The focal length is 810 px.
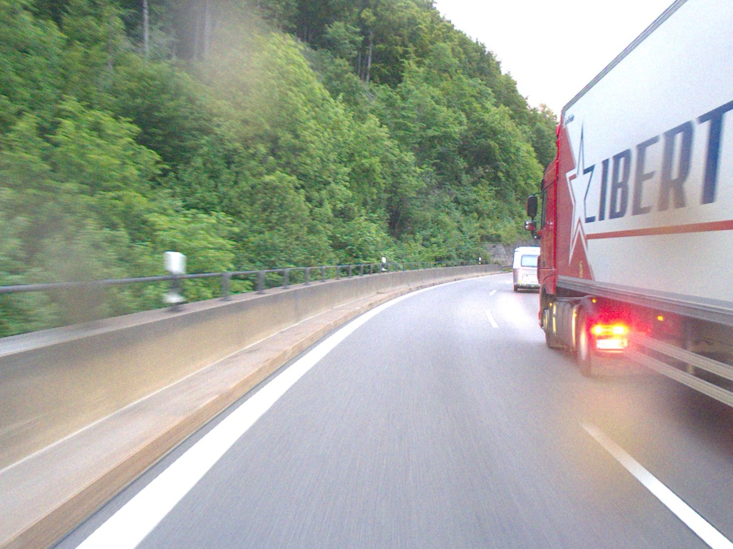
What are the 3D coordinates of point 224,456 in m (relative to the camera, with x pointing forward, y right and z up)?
(6.27, -1.07, -1.32)

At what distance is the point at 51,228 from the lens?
137 feet

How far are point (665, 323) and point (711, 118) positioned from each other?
7.95 ft

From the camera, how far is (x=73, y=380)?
20.5 feet

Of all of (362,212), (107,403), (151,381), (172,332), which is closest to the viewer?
(107,403)

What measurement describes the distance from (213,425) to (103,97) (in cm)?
4857

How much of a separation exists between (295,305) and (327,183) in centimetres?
4890

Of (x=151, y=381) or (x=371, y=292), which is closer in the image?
(x=151, y=381)

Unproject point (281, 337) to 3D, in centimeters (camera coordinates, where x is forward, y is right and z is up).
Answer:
(1418, -146, -105)

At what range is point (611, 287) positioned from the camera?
1004cm

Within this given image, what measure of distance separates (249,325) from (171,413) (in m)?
5.63

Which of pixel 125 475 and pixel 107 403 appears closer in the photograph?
pixel 125 475

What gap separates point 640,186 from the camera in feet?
28.5

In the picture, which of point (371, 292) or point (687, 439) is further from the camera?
point (371, 292)

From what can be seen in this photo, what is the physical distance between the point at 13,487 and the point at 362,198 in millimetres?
61451

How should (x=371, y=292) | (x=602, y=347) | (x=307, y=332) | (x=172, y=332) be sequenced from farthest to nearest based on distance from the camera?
(x=371, y=292)
(x=307, y=332)
(x=602, y=347)
(x=172, y=332)

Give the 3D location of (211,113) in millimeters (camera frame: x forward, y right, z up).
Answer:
(63057, -11887, 11804)

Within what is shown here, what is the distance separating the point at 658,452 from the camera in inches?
264

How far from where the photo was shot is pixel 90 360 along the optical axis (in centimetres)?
662

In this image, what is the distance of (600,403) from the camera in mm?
9152

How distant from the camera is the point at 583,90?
39.1 feet

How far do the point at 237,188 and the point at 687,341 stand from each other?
51324mm

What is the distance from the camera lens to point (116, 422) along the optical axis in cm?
678
